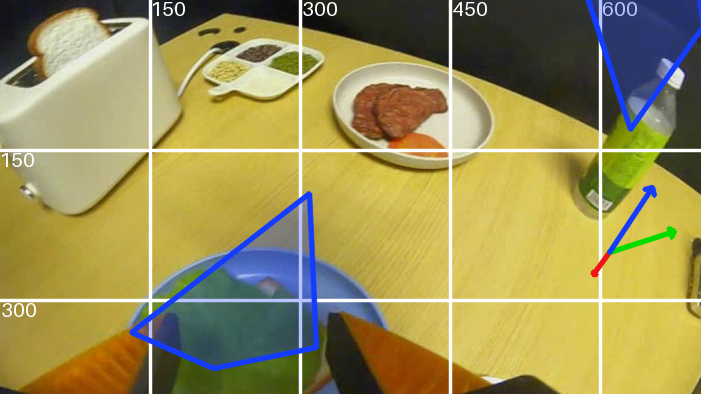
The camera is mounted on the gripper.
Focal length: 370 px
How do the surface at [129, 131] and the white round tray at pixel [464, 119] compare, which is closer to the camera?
The surface at [129, 131].
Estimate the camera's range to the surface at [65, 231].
303 mm.
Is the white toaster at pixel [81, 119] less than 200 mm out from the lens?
No.
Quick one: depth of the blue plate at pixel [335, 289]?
278 mm.
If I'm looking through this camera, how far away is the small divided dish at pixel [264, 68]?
486 mm.
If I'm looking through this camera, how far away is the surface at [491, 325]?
281 mm.
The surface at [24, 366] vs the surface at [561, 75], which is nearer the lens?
The surface at [24, 366].
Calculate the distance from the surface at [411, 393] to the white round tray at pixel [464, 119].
418 mm.
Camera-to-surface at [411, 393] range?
92 mm.
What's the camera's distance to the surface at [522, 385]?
83 mm.
